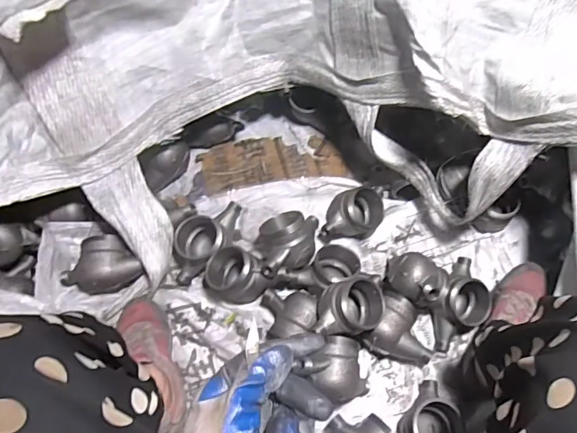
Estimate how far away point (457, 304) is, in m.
0.759
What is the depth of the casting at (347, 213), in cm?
83.8
